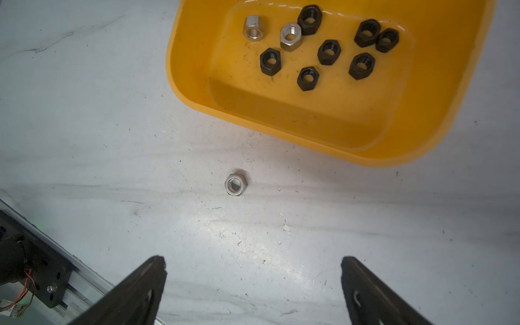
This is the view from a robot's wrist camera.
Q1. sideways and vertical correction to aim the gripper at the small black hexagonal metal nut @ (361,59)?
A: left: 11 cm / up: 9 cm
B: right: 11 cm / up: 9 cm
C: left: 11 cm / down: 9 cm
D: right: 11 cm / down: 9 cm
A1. B

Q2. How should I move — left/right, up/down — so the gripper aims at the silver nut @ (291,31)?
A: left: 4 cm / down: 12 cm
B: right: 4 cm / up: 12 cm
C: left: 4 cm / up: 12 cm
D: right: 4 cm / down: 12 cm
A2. B

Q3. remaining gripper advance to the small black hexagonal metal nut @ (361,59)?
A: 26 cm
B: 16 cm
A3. B

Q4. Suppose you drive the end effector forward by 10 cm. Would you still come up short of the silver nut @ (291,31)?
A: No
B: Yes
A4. B

